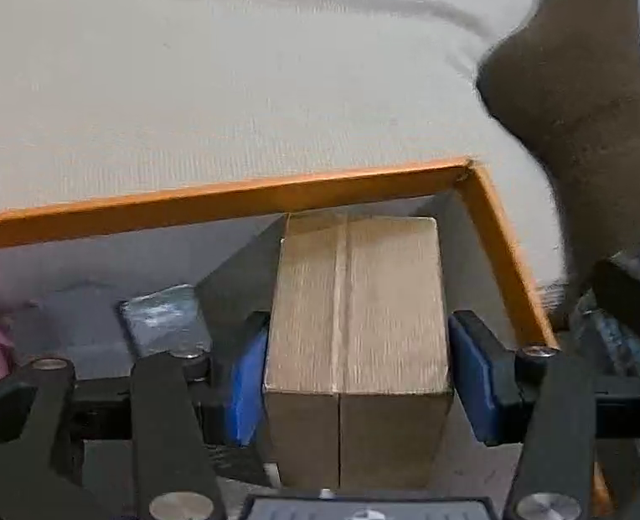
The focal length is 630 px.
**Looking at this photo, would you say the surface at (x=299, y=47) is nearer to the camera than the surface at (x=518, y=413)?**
No

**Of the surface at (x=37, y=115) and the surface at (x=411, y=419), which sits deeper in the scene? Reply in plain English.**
That would be the surface at (x=37, y=115).

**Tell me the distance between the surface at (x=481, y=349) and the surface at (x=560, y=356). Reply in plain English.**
Around 18mm, point to point.

